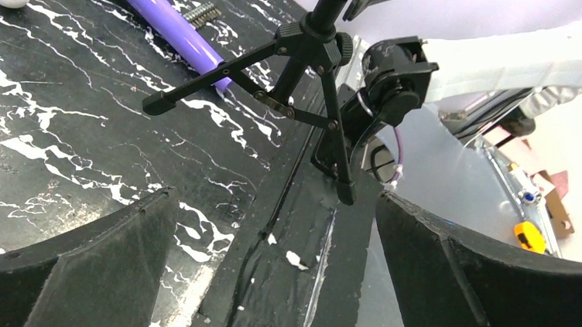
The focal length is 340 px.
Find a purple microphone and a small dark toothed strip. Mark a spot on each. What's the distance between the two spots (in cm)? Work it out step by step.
Purple microphone: pixel (179, 26), depth ≈ 37.9 cm
Small dark toothed strip: pixel (203, 13), depth ≈ 45.7 cm
Difference across the image ≈ 4.9 cm
Depth difference = 45.7 − 37.9 = 7.8 cm
Straight-line distance = √(difference across the image² + depth difference²) = √(4.9² + 7.8²) = 9.2 cm
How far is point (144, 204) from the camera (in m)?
0.119
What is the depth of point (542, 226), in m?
0.671
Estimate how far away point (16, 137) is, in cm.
25.7
